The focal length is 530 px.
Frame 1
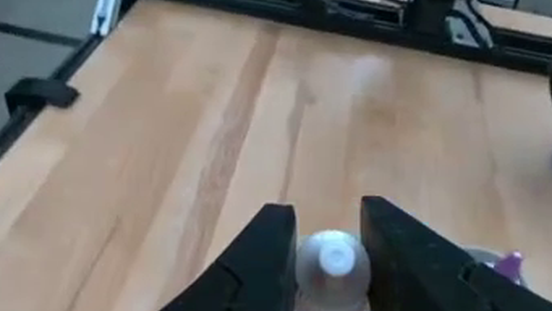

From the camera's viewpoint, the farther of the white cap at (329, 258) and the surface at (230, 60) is the surface at (230, 60).
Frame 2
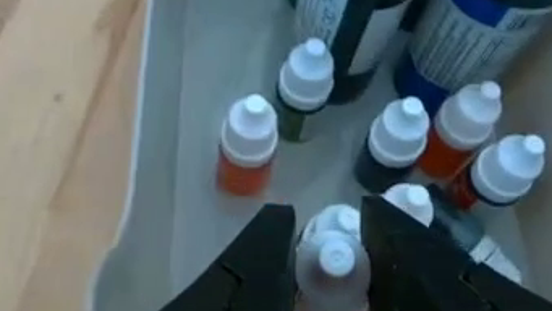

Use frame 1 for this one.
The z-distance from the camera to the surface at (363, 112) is 529 mm.
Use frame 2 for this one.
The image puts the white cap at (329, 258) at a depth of 90 mm.
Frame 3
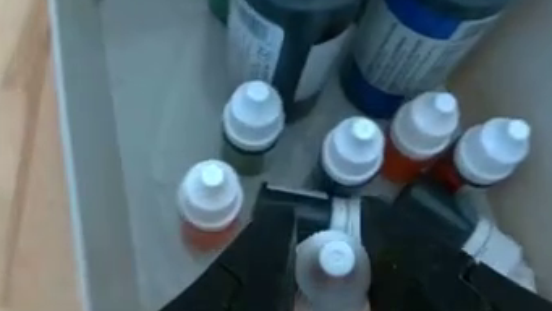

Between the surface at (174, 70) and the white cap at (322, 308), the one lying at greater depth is the surface at (174, 70).
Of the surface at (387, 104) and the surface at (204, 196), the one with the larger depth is the surface at (387, 104).
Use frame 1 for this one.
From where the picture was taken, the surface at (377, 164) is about 476 mm away.
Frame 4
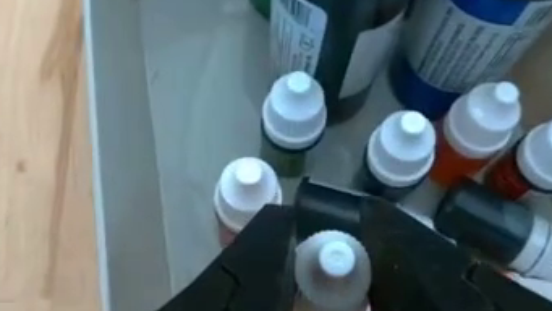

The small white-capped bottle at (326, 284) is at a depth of 92 mm.
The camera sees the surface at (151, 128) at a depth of 174 mm.
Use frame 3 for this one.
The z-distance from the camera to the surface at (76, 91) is 139 mm.
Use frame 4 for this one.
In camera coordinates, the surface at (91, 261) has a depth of 163 mm.
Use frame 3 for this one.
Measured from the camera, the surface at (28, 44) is 191 mm away.
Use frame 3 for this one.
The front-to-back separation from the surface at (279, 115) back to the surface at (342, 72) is 41 mm.
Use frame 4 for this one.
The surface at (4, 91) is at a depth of 181 mm.
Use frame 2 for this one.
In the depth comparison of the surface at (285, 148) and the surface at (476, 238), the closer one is the surface at (476, 238).
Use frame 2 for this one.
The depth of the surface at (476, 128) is 161 mm.
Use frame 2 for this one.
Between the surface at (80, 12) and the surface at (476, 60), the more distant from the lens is the surface at (80, 12).
